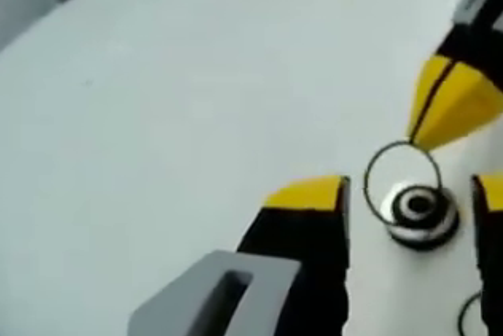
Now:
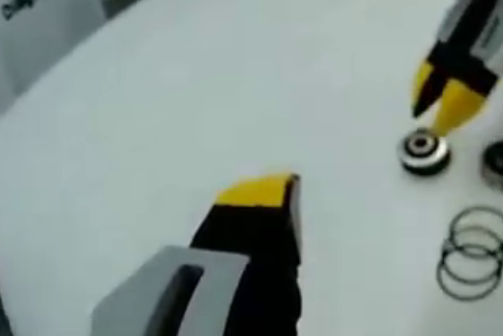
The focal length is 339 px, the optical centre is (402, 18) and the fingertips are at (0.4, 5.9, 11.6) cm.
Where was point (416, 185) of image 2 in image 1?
[413, 262]
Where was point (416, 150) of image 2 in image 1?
[412, 216]
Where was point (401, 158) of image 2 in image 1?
[392, 229]
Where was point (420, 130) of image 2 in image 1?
[418, 185]
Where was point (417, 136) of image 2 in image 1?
[413, 192]
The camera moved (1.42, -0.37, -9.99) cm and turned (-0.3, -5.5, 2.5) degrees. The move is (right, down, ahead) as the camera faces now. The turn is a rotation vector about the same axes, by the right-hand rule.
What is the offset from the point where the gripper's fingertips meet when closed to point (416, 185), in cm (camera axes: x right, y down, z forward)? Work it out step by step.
In image 1: (413, 262)
Lens distortion: too large to triangulate
Estimated depth ≈ 25.4 cm
Right of the camera ≈ 1.1 cm
Down from the camera ≈ 13.7 cm
From the fingertips = (right, down, depth) - fingertips = (1.1, 13.7, 25.4) - (0.4, 5.9, 11.6) = (0.7, 7.8, 13.8) cm
Between the fingers? no
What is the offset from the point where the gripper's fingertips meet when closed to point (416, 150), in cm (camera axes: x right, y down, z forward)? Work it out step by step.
In image 1: (412, 216)
Lens distortion: too large to triangulate
Estimated depth ≈ 26.4 cm
Right of the camera ≈ 1.1 cm
Down from the camera ≈ 10.9 cm
From the fingertips = (right, down, depth) - fingertips = (1.1, 10.9, 26.4) - (0.4, 5.9, 11.6) = (0.7, 5.0, 14.8) cm
Between the fingers? no
